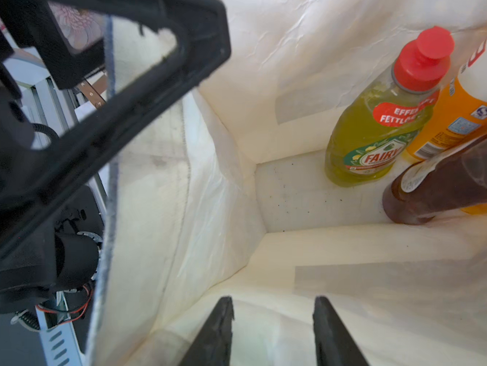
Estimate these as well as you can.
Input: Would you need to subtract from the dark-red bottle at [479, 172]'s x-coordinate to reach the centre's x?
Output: yes
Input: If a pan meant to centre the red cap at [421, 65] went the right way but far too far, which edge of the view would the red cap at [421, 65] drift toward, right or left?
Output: left
